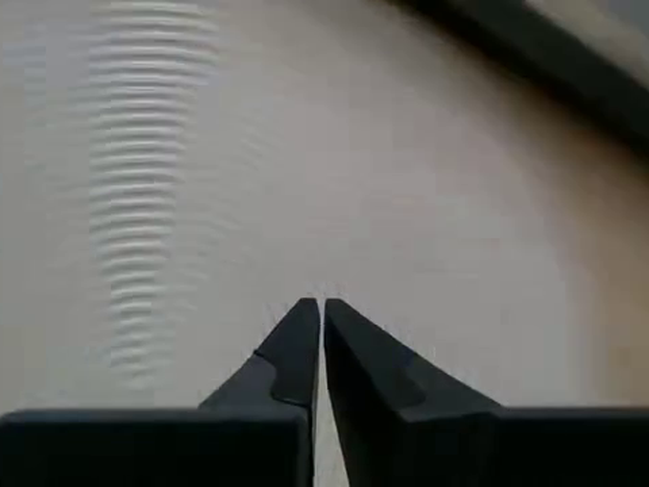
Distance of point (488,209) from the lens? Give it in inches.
roughly 7.3 in
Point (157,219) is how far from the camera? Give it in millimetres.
roughly 169 mm
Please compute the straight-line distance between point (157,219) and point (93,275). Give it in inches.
roughly 1.3 in
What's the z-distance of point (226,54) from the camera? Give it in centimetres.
roughly 17.4 cm
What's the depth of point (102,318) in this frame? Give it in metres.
roughly 0.165 m
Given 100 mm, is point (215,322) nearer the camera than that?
no
